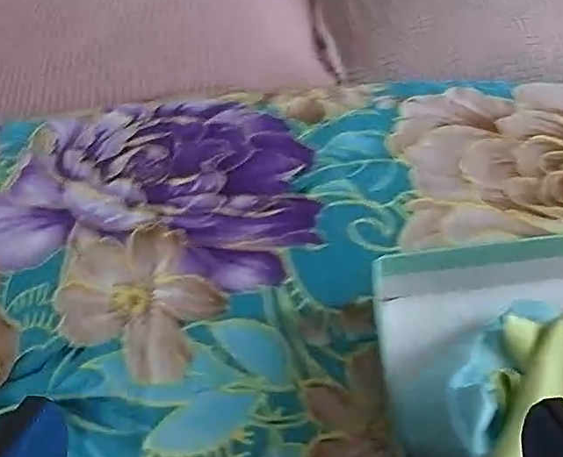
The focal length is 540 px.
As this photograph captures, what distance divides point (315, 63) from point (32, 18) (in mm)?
287

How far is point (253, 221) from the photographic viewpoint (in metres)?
0.275

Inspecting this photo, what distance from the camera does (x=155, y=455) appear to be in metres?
0.198

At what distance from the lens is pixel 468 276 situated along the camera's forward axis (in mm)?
227

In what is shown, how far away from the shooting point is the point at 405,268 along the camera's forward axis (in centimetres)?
22.2

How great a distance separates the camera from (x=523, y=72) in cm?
38.6

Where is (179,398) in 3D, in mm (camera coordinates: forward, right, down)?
(214, -43, 71)

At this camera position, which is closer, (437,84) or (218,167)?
(218,167)

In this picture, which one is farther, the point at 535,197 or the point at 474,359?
the point at 535,197

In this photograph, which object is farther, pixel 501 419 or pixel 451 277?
pixel 451 277

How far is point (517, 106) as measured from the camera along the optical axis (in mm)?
329

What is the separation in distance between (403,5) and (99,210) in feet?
1.076

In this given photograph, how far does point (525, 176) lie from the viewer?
0.931ft

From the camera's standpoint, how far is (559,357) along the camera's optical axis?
0.168 m

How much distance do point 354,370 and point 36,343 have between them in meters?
0.148

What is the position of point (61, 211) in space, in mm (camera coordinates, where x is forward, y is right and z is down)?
(291, -125, -10)

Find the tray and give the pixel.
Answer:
(400, 347)

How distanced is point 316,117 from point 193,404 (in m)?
0.193
